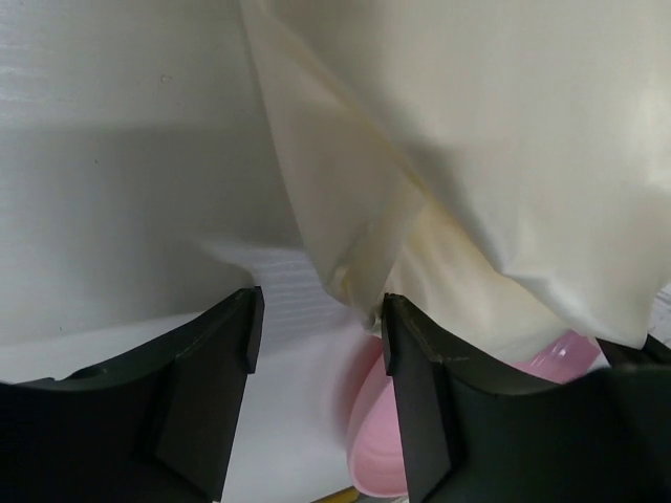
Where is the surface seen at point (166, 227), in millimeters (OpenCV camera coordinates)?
(-48, -8, 116)

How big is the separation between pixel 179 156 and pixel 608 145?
15.2cm

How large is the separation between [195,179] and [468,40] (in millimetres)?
85

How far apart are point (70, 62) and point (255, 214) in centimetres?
5.9

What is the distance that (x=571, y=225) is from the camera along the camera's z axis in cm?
15.0

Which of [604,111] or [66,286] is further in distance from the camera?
[604,111]

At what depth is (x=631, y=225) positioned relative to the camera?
16.8 cm

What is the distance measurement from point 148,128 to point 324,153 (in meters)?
0.046

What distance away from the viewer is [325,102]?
10.9 cm

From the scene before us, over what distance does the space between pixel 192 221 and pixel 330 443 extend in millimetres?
174

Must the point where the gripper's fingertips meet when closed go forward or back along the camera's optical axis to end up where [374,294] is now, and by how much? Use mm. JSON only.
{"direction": "back", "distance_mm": 21}

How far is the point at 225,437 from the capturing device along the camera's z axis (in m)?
0.117

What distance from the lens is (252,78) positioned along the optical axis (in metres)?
0.104

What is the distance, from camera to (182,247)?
0.122 metres

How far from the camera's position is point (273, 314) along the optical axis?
15.9 centimetres

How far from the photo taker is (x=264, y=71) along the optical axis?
10.3cm

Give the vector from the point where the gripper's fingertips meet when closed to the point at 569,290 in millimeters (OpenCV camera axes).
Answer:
(93, -4, 2)

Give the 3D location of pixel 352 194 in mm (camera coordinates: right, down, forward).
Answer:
(5, -18, 121)

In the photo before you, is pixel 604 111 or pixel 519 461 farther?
pixel 604 111

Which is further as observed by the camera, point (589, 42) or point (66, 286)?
point (589, 42)

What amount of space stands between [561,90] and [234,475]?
0.740ft

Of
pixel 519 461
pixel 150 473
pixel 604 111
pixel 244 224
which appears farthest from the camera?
pixel 604 111

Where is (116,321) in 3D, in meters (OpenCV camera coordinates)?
(-0.068, 0.020, 0.127)

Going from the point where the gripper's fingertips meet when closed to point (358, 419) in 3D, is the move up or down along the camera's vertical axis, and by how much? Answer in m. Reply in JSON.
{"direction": "down", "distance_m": 0.062}

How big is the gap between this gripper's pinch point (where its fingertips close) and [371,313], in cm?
2.3

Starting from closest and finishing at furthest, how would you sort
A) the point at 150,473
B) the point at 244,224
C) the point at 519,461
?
the point at 519,461, the point at 150,473, the point at 244,224

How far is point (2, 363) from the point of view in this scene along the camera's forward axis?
120 mm
